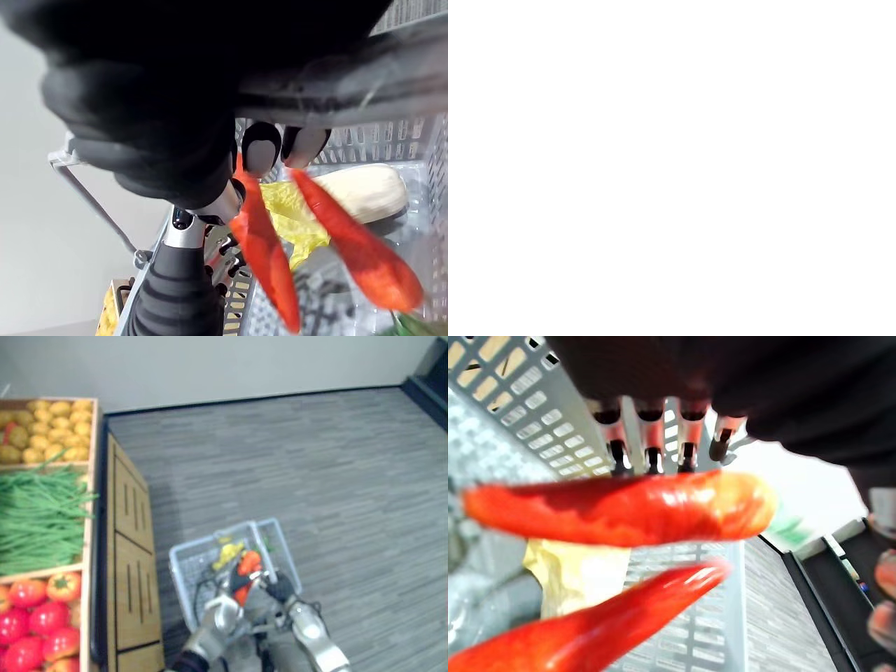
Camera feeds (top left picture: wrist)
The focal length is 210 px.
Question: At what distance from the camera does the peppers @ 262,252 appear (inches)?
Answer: The peppers @ 262,252 sits about 7.7 in away.

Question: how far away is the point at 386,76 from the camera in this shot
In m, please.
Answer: 0.060 m, roughly.

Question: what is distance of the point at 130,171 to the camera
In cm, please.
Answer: Its depth is about 7.0 cm.

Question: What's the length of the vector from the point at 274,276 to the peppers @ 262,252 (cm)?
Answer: roughly 2.1 cm

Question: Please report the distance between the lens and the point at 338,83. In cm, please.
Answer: It's 6.6 cm away.

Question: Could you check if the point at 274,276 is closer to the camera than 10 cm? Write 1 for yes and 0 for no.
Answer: 0

